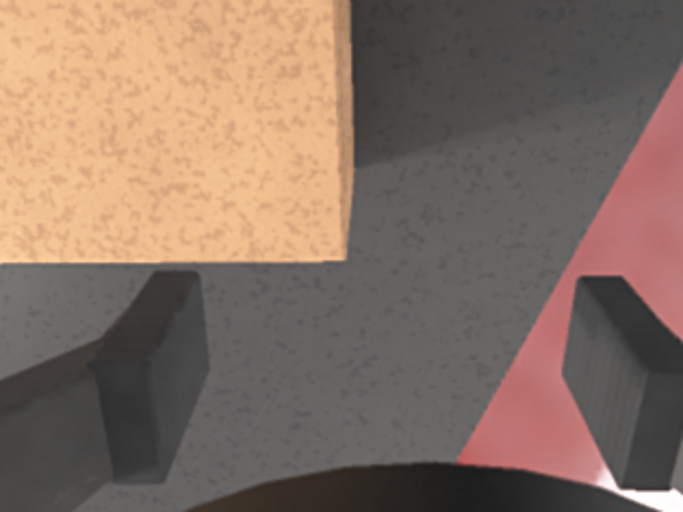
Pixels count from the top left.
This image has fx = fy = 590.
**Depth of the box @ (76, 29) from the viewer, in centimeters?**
11.0cm

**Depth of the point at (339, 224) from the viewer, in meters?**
0.127m

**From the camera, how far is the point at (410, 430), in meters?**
0.235m

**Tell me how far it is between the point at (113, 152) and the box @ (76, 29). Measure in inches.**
1.0in

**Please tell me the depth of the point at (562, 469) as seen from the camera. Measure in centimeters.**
35.6cm

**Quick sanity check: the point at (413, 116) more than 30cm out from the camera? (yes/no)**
no

